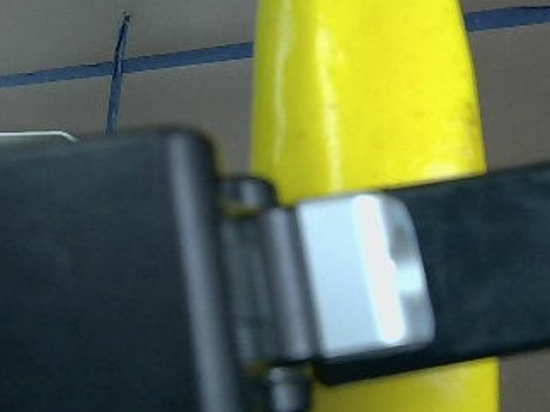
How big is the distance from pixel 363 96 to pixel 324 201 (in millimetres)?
36

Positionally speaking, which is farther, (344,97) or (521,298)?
(344,97)

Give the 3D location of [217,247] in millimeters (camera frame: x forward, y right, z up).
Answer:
(70, -5, -4)

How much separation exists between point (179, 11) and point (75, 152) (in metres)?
0.467

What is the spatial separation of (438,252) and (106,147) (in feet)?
0.129

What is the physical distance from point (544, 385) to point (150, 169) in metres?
0.317

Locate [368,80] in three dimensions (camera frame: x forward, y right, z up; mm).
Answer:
(119, 14, 19)

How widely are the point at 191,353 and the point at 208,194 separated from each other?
0.54 inches

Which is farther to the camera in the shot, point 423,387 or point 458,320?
point 423,387

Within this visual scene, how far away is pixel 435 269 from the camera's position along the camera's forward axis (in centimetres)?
8.7

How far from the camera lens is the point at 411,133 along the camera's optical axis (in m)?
0.117

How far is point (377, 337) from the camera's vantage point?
0.273 feet

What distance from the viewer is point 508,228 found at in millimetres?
88

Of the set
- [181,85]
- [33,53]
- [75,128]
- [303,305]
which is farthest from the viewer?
[33,53]

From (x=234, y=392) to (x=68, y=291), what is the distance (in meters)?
0.016

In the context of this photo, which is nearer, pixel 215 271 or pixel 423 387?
pixel 215 271

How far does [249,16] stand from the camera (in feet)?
1.566

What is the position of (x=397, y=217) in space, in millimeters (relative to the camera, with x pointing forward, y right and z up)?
(87, 14, -1)

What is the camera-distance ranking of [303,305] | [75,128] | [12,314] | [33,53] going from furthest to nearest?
[33,53], [75,128], [303,305], [12,314]

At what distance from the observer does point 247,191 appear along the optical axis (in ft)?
0.304

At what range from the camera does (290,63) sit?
0.403ft

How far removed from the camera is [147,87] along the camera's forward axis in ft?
1.722

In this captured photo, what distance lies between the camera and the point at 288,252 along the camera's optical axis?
0.281ft
